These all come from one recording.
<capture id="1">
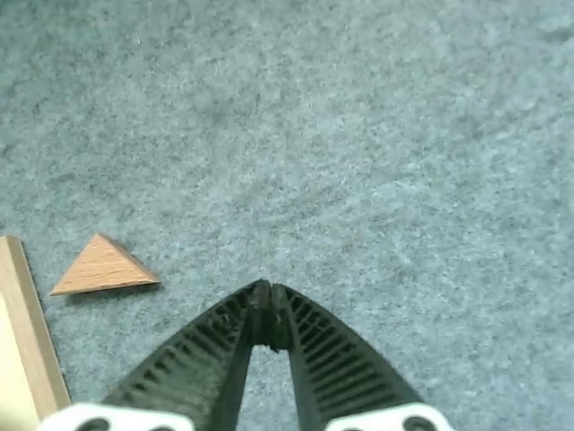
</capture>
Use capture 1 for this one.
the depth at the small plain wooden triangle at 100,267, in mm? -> 175 mm
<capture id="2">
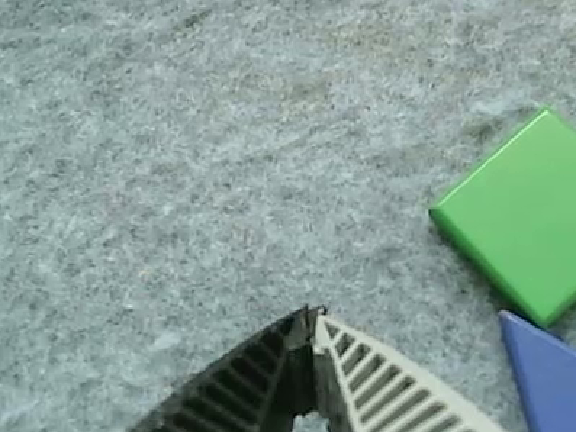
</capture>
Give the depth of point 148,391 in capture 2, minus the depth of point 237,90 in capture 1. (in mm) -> -36 mm
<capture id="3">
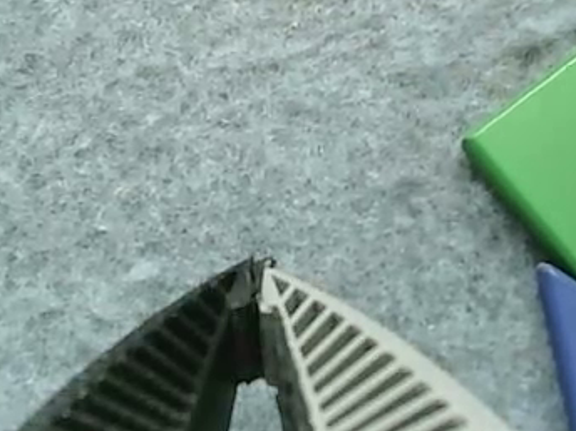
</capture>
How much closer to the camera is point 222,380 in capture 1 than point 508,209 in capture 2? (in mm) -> 51 mm
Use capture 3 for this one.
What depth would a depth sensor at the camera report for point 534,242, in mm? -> 142 mm
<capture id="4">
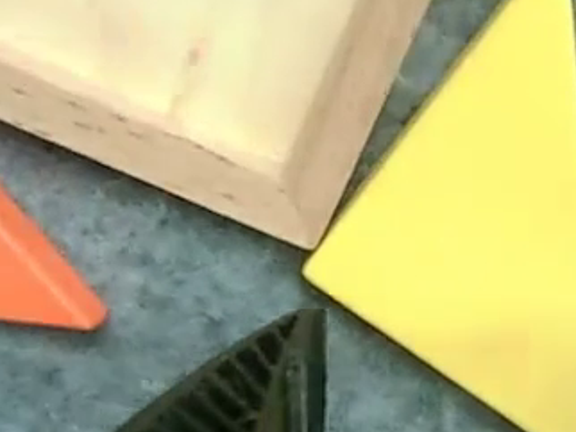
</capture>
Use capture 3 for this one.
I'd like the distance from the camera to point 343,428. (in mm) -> 89 mm
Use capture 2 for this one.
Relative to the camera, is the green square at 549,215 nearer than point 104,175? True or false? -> true
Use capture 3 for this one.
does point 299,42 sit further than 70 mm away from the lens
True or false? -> true
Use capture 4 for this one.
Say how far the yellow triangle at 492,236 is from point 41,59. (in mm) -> 78 mm
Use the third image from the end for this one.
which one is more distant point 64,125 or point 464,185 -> point 64,125
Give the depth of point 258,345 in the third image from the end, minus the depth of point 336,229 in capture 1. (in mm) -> -59 mm
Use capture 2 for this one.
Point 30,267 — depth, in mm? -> 173 mm
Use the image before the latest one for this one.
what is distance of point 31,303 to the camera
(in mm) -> 160 mm
